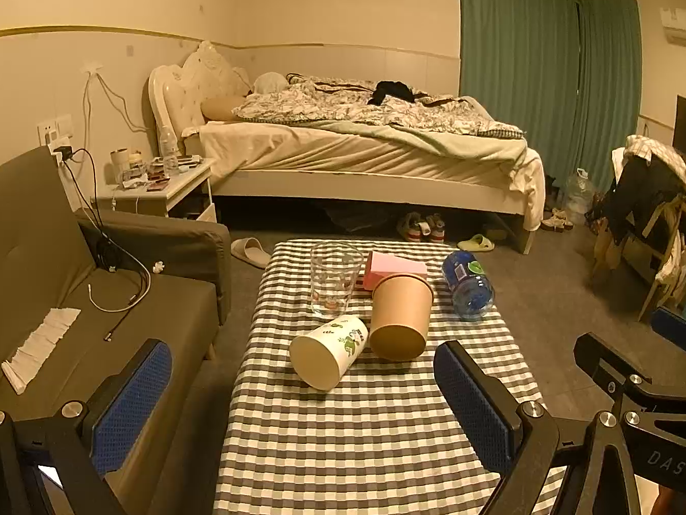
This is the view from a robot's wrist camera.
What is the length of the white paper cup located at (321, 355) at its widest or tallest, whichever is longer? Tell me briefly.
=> At full length, the white paper cup located at (321, 355) measures close to 94 millimeters.
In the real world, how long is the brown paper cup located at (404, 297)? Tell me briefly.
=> The estimate for the length of the brown paper cup located at (404, 297) is 115 millimeters.
